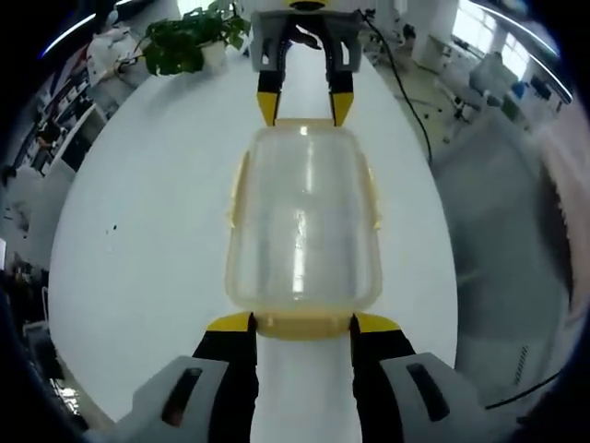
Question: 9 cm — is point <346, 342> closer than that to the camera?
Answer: no

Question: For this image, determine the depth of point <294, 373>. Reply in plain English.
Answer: The camera is 17.3 cm from point <294, 373>.

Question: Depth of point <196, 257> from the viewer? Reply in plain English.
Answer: Point <196, 257> sits about 23.1 cm away.

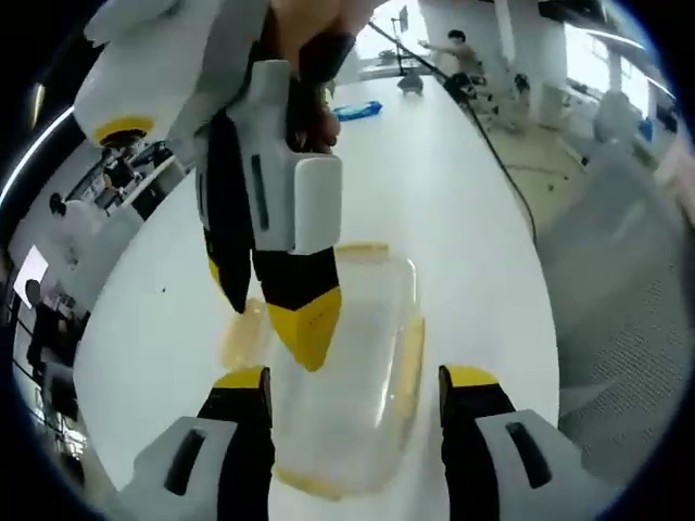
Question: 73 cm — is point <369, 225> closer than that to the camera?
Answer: yes

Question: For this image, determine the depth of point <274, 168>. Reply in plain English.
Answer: The camera is 6.4 cm from point <274, 168>.

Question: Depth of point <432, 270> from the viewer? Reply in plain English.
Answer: Point <432, 270> sits about 23.8 cm away.

